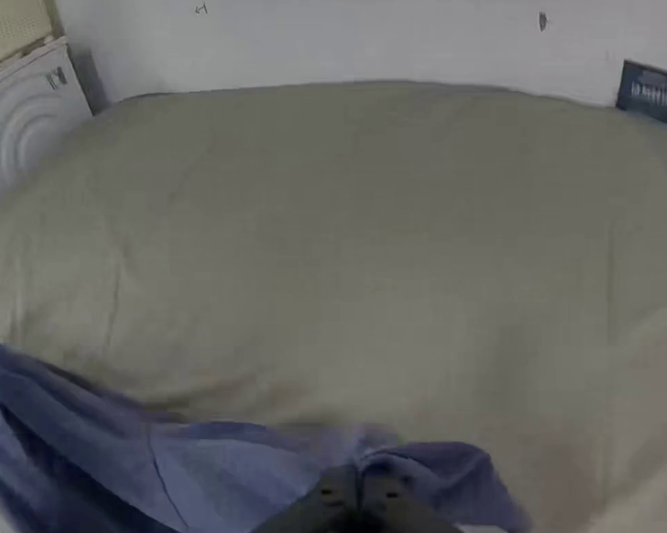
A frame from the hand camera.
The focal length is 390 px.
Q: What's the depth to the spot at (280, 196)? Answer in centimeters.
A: About 55.6cm.
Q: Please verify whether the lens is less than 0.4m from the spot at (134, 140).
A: No.
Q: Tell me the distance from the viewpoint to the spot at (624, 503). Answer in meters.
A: About 0.200m.
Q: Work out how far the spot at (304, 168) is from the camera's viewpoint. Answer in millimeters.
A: About 610mm.
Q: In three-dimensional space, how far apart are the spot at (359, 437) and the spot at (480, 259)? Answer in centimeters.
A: About 23.4cm.
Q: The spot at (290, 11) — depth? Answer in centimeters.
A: About 95.5cm.
